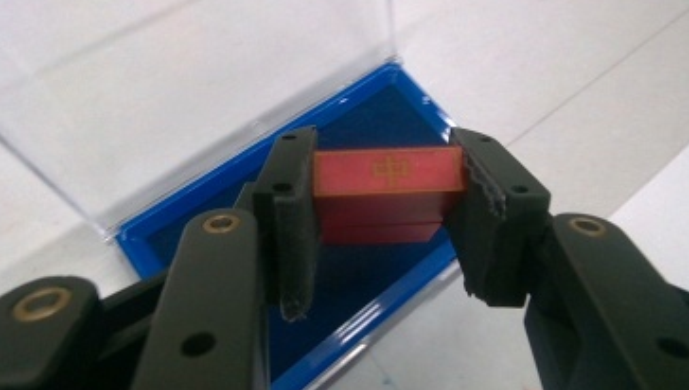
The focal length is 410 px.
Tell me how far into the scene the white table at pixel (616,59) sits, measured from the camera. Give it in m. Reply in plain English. 0.211 m.
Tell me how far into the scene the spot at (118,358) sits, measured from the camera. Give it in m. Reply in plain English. 0.064 m.
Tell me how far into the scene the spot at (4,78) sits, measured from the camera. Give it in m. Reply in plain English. 0.184 m.
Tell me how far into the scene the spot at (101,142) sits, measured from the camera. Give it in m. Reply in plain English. 0.176 m.
